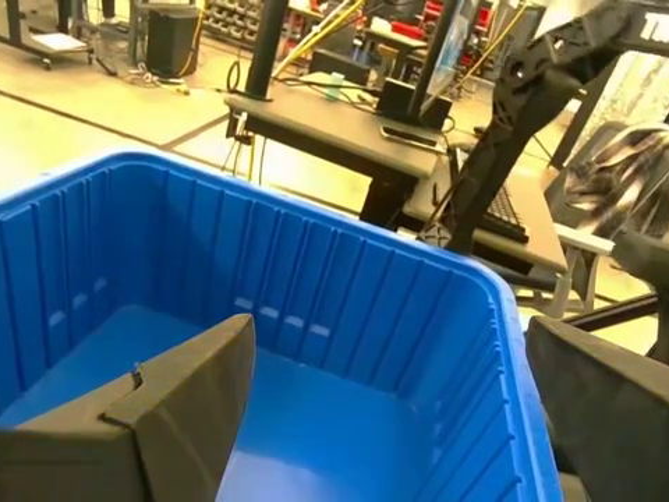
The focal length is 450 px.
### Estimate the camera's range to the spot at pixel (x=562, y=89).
Depth: 46.8 cm.

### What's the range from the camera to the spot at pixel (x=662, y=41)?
Maybe 38.3 cm.

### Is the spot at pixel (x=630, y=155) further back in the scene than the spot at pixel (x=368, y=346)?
Yes.

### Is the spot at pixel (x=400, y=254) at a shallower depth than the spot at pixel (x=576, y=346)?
No.

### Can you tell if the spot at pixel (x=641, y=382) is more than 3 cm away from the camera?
Yes.

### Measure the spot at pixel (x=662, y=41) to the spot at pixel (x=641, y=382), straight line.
Around 44.6 cm.

